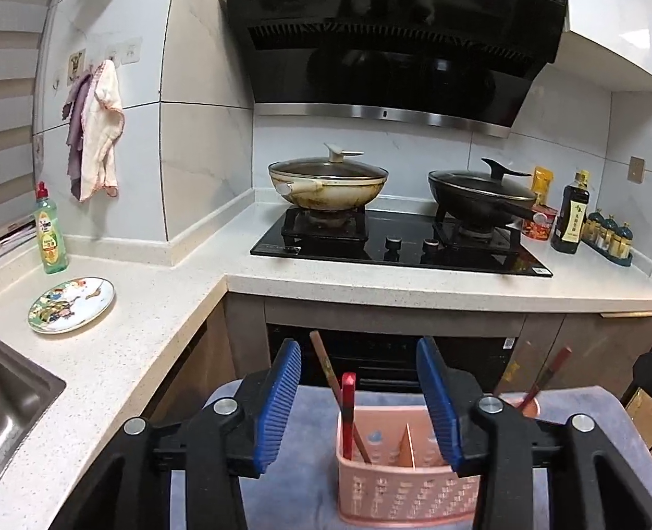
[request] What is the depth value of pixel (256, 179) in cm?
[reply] about 116cm
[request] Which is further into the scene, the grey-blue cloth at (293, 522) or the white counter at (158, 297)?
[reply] the white counter
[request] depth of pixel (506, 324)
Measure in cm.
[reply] about 63cm
